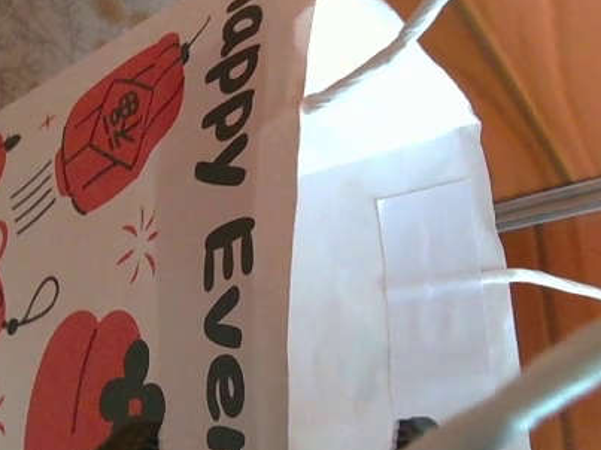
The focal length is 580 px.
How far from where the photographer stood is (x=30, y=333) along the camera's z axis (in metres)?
0.157

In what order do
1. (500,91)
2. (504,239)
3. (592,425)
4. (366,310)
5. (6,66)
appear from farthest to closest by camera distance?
(504,239), (592,425), (500,91), (6,66), (366,310)

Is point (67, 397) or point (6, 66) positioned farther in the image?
point (6, 66)

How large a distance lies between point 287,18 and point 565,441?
0.805 metres

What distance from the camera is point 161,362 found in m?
0.122

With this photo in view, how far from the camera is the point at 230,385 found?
10.7cm

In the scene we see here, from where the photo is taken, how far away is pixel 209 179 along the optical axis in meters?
0.127

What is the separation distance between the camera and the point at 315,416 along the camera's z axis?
231 millimetres

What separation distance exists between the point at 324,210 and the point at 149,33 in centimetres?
11.2

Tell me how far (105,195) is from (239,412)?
7.7 cm

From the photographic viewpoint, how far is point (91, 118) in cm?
17.1

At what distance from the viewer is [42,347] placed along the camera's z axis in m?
0.151

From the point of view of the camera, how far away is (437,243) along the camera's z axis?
0.224 metres

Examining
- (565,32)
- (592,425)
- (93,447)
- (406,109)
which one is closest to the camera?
(93,447)

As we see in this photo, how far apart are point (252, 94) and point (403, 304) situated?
0.125 m

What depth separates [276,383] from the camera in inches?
3.92

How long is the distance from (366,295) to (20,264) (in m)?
0.129

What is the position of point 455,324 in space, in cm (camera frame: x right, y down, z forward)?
(5.6, 3.6, 21.3)

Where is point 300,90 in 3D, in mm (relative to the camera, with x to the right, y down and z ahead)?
(0, -27, 118)

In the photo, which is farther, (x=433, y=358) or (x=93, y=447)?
(x=433, y=358)

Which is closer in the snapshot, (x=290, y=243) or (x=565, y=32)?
(x=290, y=243)

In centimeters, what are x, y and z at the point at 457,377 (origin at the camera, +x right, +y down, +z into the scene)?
(5.5, 5.4, 20.7)

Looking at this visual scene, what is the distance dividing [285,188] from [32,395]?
0.094m
